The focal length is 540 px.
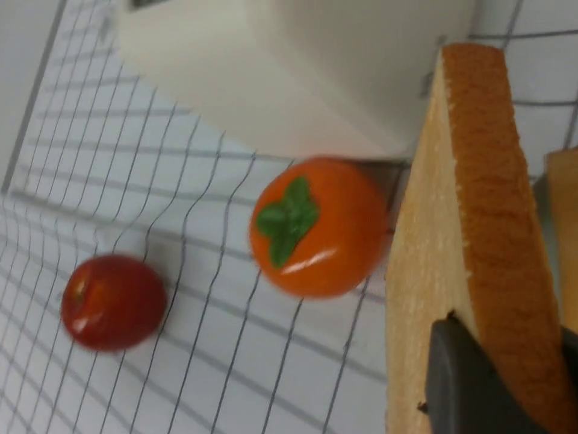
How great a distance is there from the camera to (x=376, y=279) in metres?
0.337

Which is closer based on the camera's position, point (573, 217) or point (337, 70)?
point (573, 217)

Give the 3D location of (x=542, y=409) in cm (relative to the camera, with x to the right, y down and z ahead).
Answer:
(4.0, 3.1, 8.7)

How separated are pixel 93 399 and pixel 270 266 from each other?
1.058ft

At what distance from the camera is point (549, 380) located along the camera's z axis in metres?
0.089

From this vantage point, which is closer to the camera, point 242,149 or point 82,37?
point 242,149

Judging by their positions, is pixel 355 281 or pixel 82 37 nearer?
pixel 355 281

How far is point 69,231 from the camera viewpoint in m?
0.677

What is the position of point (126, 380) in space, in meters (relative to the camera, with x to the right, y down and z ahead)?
(-0.151, 0.152, 0.505)

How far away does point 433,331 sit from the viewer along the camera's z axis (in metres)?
0.108

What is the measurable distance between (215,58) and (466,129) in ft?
0.503

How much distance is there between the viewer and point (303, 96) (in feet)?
0.846

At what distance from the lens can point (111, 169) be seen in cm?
64.1

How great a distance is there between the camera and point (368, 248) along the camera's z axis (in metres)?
0.308

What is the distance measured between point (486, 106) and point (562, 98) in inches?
7.66

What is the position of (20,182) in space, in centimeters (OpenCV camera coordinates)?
(-43.0, -5.6, 87.2)

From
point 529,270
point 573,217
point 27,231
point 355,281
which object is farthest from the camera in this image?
point 27,231

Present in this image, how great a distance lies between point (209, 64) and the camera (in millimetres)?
253

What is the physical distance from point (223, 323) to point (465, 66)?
330 mm

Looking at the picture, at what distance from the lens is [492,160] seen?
0.373 feet

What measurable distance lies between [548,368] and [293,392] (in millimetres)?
285

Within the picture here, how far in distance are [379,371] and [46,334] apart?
49.0 cm

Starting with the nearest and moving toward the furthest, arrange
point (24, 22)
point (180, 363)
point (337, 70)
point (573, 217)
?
point (573, 217)
point (337, 70)
point (180, 363)
point (24, 22)
